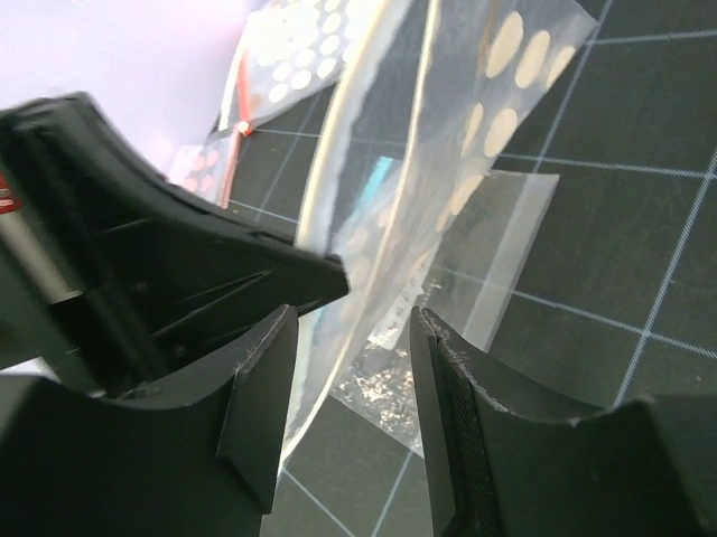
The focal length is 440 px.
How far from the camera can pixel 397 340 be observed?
36.2 centimetres

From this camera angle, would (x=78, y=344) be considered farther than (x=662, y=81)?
No

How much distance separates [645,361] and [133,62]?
0.728 m

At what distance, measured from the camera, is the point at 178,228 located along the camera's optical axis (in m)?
0.141

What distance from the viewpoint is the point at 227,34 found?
72.5 centimetres

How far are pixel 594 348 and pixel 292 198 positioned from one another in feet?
1.150

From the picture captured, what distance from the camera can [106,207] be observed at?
13.1 centimetres

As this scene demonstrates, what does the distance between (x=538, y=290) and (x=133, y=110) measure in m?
0.639

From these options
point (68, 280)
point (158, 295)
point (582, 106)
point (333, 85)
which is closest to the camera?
point (68, 280)

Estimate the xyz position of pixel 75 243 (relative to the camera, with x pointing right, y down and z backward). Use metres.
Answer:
(-0.083, -0.007, -0.126)

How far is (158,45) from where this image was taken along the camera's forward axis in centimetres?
65.8

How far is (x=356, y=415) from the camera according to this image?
36.0 cm

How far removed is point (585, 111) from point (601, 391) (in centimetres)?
20.9

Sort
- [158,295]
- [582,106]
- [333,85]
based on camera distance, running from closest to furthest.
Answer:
[158,295], [582,106], [333,85]

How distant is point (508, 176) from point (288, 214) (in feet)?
0.829

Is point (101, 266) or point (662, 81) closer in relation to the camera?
point (101, 266)

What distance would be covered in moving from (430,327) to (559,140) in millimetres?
281

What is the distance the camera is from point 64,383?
0.439ft

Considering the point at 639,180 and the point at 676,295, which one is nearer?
the point at 676,295

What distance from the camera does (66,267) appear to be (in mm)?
122

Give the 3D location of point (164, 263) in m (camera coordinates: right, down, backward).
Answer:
(-0.067, -0.002, -0.149)

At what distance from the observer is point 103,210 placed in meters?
0.131

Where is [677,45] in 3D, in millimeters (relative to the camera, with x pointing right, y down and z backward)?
(226, -159, -310)
